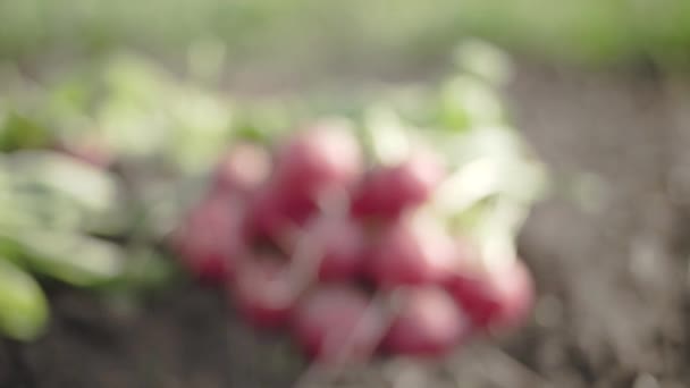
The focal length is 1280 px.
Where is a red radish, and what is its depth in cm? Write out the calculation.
Pixel: (338, 325)
Edge pixels: (293, 318), (383, 331)
Apparent size = √((383 - 293)² + (331 - 318)²) = 91 px
True size ≈ 3.3 cm
Depth = focal length · true size / apparent size = 1280 · 3.3 / 91 = 46.4 cm
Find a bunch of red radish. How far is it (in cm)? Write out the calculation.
Pixel: (346, 251)
Edge pixels: (203, 200), (527, 312)
Apparent size = √((527 - 203)² + (312 - 200)²) = 343 px
True size ≈ 12.7 cm
Depth = focal length · true size / apparent size = 1280 · 12.7 / 343 = 47.4 cm
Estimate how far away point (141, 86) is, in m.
0.564
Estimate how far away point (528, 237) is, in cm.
53.8
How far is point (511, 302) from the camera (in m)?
0.473
